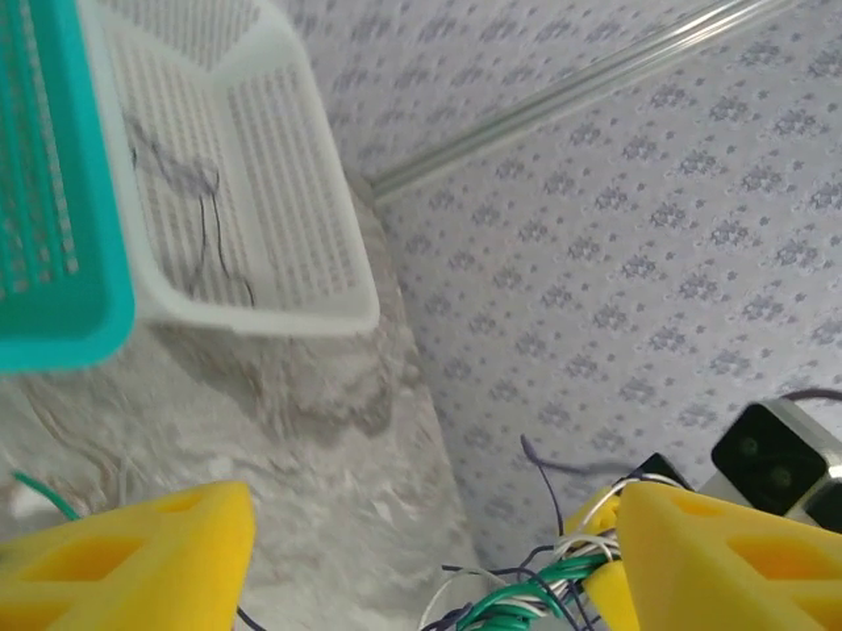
The separation between the fingertips and the teal basket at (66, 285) measures 9 in.
